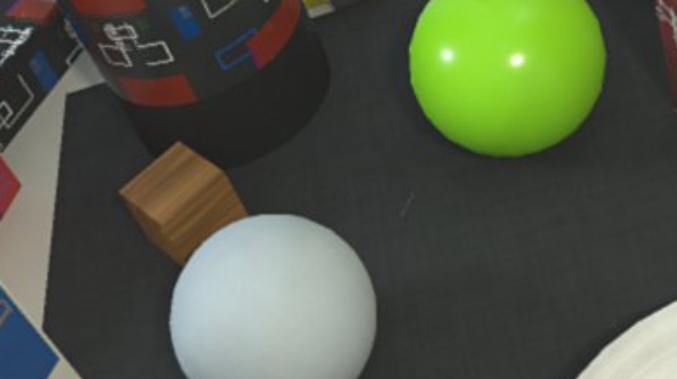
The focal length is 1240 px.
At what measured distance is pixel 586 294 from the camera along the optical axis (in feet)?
1.378

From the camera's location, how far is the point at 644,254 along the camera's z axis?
1.388 ft

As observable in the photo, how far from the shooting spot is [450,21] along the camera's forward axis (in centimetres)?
43.5

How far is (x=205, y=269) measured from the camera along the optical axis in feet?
1.286

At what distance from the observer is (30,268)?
0.517m

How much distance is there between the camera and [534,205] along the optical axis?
45.3 centimetres
